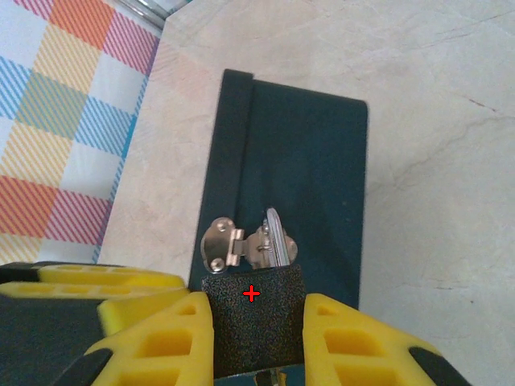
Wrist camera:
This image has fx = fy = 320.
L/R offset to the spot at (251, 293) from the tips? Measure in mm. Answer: left by 2 mm
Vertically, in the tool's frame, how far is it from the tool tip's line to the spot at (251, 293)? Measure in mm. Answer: up by 6 mm
